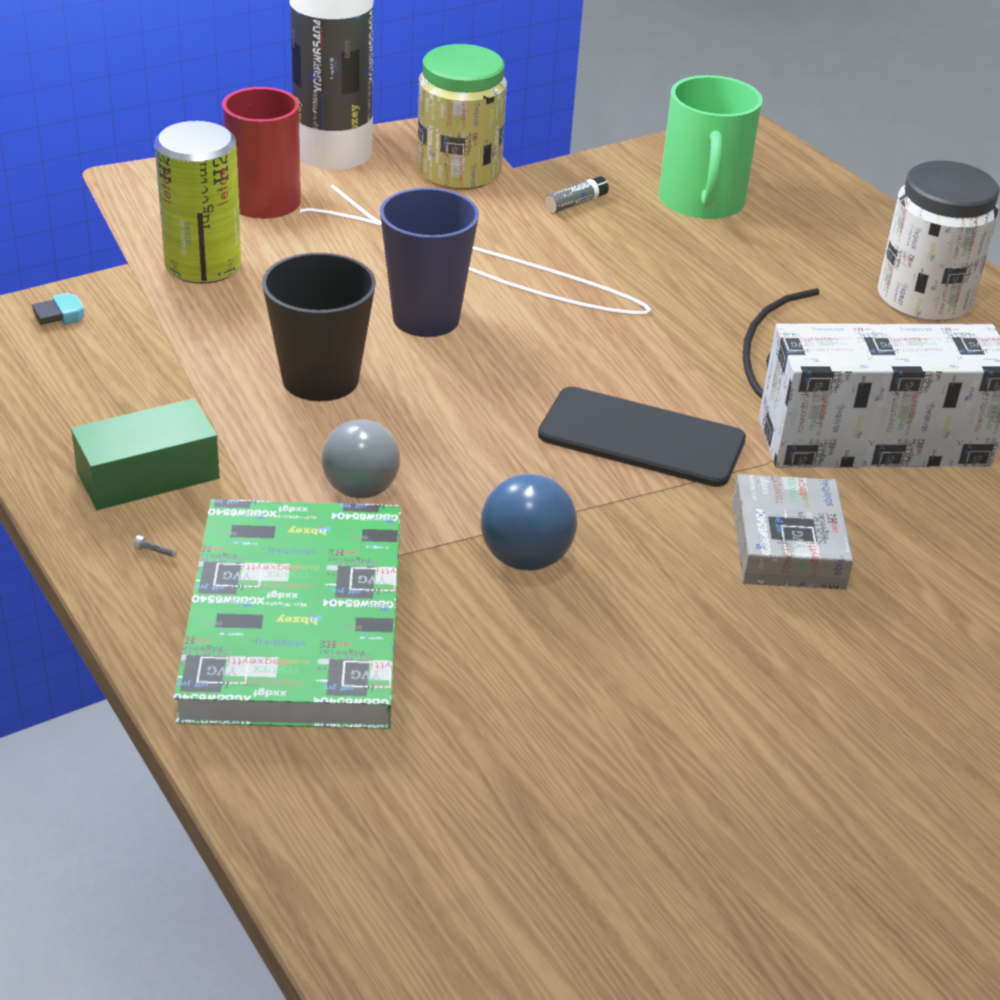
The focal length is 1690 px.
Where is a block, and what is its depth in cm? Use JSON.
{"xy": [145, 453], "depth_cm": 119.0}
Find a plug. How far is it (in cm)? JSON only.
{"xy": [59, 310], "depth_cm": 137.7}
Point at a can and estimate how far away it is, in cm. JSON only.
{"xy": [199, 201], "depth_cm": 138.5}
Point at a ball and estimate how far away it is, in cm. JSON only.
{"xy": [528, 522], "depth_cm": 113.0}
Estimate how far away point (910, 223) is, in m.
1.410
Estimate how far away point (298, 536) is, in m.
1.154
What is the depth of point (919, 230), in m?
1.406
